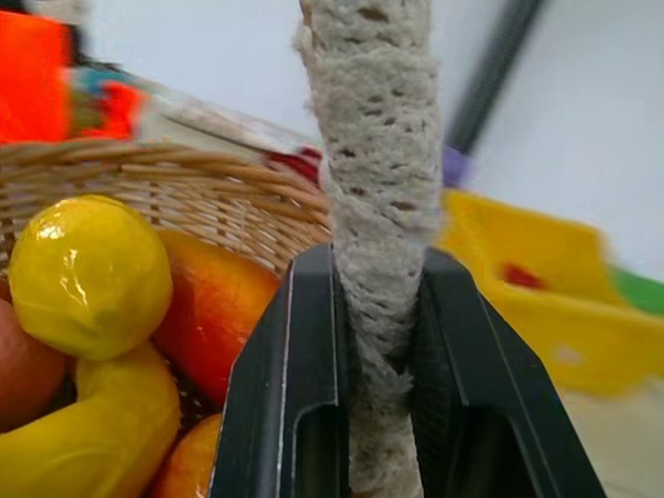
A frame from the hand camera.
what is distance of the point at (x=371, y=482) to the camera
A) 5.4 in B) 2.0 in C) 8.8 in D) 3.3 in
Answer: D
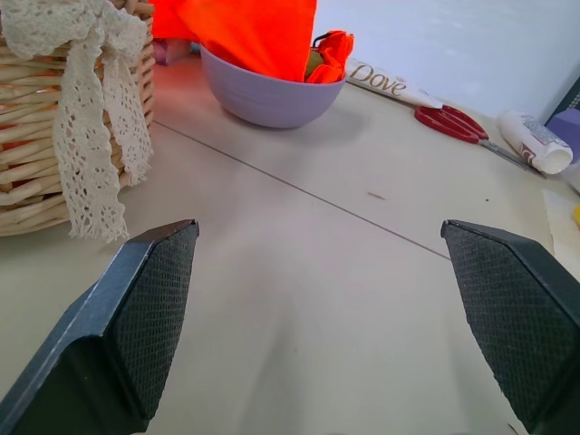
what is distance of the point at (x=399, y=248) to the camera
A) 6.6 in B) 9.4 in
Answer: B
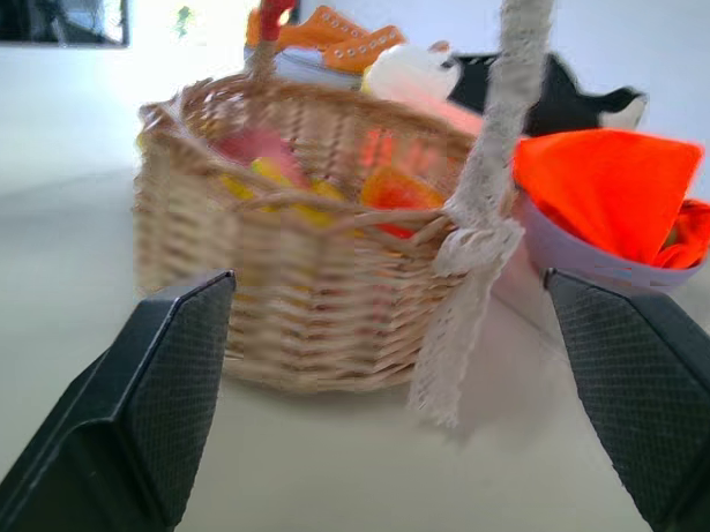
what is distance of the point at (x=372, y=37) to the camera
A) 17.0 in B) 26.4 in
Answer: B
